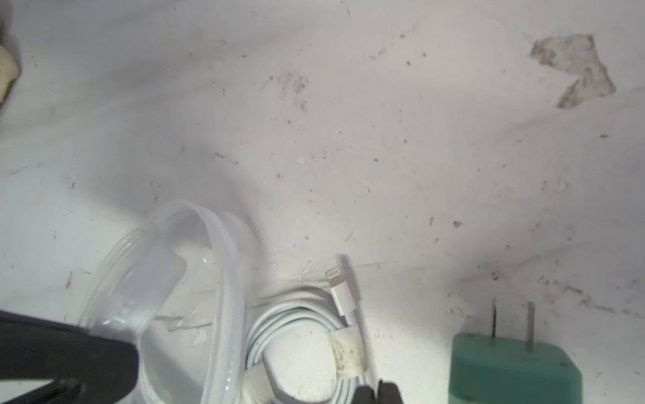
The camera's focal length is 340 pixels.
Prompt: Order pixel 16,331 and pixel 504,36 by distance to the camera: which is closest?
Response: Pixel 16,331

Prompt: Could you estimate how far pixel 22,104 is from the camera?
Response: Roughly 248mm

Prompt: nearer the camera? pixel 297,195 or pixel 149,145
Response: Pixel 297,195

